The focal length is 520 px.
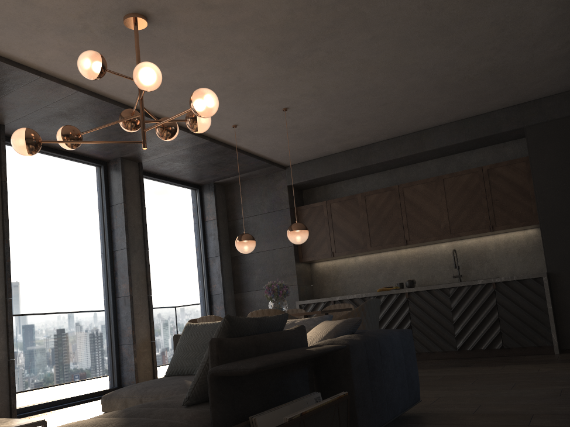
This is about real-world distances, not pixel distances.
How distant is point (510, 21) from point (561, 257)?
2.90 metres

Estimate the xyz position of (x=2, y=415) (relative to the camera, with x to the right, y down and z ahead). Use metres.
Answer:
(-2.70, 1.93, 4.82)

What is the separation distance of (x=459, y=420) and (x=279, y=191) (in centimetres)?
542

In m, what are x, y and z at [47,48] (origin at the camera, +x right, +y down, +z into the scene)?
(-1.90, -1.31, 4.27)

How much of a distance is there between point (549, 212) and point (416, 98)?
6.87ft

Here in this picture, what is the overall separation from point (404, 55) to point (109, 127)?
126 inches

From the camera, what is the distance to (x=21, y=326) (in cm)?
545

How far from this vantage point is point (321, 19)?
13.9 feet

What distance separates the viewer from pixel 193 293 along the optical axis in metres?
7.91

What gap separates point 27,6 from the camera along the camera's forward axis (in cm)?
373

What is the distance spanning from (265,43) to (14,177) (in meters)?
3.25

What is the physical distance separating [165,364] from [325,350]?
17.2ft

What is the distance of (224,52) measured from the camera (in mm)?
4609

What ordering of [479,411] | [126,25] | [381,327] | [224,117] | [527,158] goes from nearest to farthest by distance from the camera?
[479,411] → [126,25] → [224,117] → [527,158] → [381,327]

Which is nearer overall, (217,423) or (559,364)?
(217,423)

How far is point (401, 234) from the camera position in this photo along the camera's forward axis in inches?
283

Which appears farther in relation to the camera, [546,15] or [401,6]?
[546,15]

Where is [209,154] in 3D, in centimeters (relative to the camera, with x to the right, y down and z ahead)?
(-101, -79, 704)

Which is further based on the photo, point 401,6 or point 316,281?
point 316,281

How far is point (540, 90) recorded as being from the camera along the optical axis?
6150 millimetres

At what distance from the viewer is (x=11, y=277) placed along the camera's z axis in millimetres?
5480

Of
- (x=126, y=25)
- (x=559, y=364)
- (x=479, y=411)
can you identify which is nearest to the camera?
(x=479, y=411)

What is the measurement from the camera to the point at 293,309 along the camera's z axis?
646 centimetres
